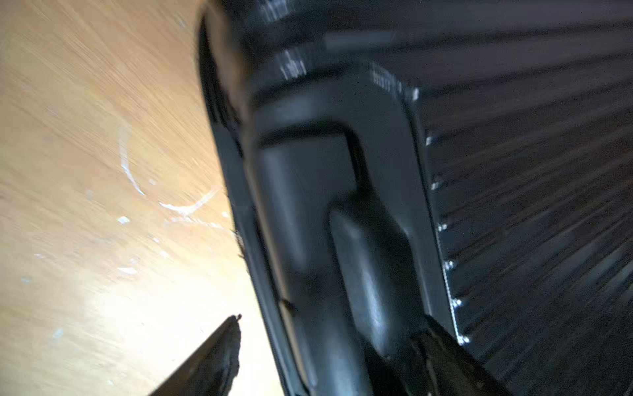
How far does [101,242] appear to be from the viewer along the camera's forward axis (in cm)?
20.5

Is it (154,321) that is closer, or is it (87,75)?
(87,75)

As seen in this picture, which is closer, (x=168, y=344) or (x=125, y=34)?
(x=125, y=34)

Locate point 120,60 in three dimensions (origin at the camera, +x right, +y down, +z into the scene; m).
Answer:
(-0.184, -0.119, 0.204)

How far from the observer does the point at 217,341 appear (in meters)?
0.075

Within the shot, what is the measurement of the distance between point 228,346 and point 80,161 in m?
0.227

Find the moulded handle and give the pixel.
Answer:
[308,205]

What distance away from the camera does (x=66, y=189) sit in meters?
0.192

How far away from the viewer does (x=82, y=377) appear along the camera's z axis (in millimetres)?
204

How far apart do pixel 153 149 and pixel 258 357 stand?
0.831 ft

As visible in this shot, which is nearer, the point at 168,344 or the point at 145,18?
the point at 145,18

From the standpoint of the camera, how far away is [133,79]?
20.8 centimetres

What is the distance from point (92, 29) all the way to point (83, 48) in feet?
0.059

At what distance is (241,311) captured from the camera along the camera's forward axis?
263 millimetres

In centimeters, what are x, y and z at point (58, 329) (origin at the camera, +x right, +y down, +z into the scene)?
(-23.1, 10.9, 19.5)

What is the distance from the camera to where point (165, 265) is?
0.748ft

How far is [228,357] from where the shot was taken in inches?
3.20

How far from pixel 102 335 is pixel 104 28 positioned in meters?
0.264
